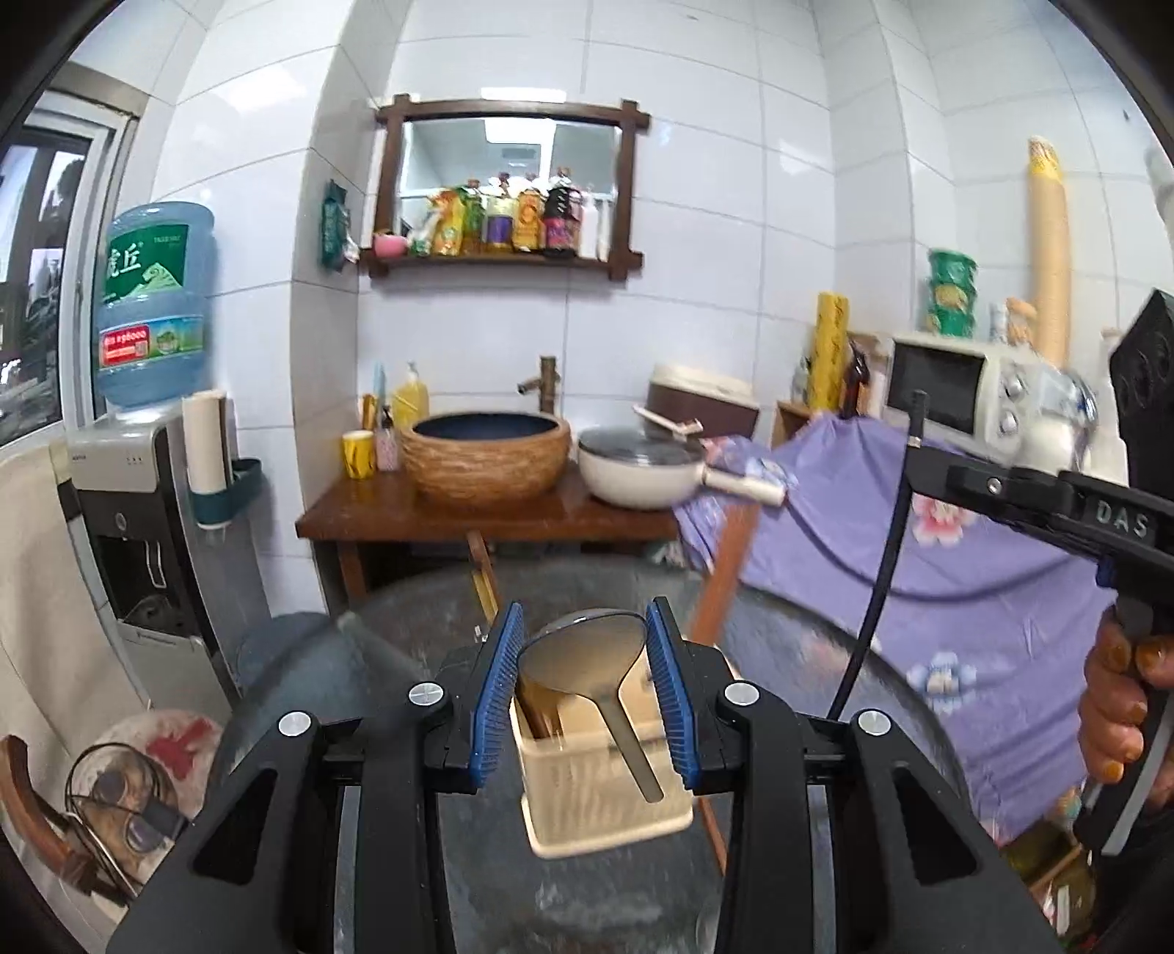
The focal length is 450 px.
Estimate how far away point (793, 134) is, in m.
1.035
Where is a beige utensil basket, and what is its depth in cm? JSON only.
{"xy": [585, 803], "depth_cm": 23.9}
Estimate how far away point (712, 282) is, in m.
1.202
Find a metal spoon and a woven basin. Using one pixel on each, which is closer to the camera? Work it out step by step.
Metal spoon: pixel (585, 654), depth ≈ 12.5 cm
Woven basin: pixel (462, 459), depth ≈ 83.3 cm
Comparison: 12.5 < 83.3
Closer to the camera: metal spoon
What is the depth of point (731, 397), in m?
1.085
